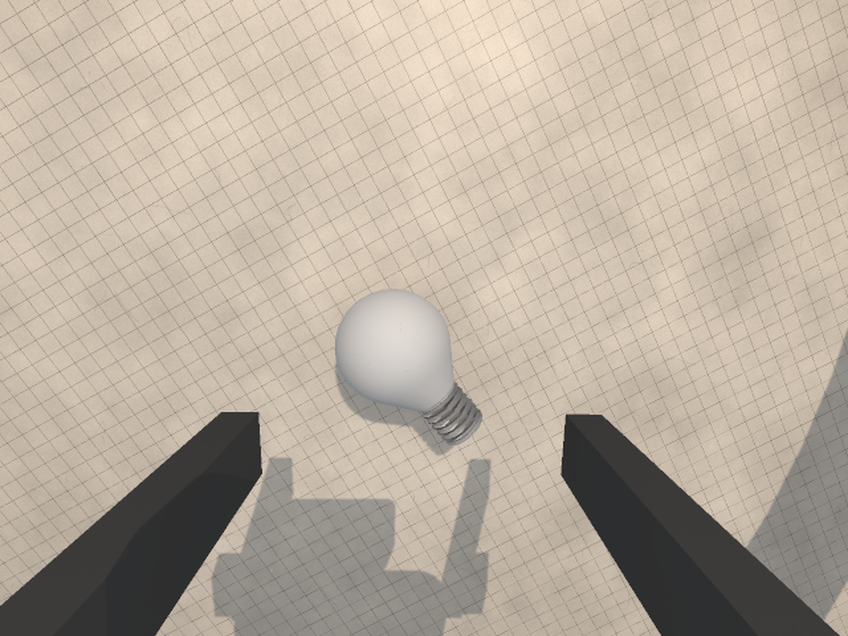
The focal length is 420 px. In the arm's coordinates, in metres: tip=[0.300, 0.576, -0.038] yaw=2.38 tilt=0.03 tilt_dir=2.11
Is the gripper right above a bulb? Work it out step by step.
Bulb: pixel (404, 361)
Spot straight below the gripper: (410, 385)
Gap right in the picture ≈ -0.003 m
Gap up in the picture ≈ 0.013 m
Picture right, in the arm's axes = (cos(yaw), sin(yaw)) = (cos(2.38), sin(2.38)) = (-0.724, 0.690)
Picture up, in the arm's axes = (-sin(yaw), cos(yaw)) = (-0.690, -0.724)
Move = gap right × picture right + gap up × picture up = -0.003 × (-0.724, 0.690) + 0.013 × (-0.690, -0.724) = (-0.007, -0.011) m
New position = tip + move = (0.300, 0.576) + (-0.007, -0.011) = (0.293, 0.565) m
Distance to move = √((-0.007)² + (-0.011)²) = 0.013 m
Lined up (within 0.02 m)? 0.013 < 0.02, so yes
